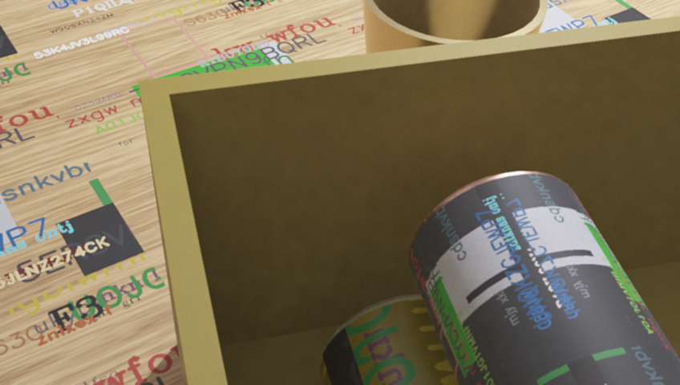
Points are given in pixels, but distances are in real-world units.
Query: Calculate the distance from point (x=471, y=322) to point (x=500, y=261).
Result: Around 0.017 m.
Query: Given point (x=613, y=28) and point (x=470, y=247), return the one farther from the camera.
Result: Point (x=613, y=28).
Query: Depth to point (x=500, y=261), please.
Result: Around 0.221 m.
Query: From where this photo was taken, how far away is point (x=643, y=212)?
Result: Around 0.327 m.
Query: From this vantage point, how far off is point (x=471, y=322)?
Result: Around 0.220 m.
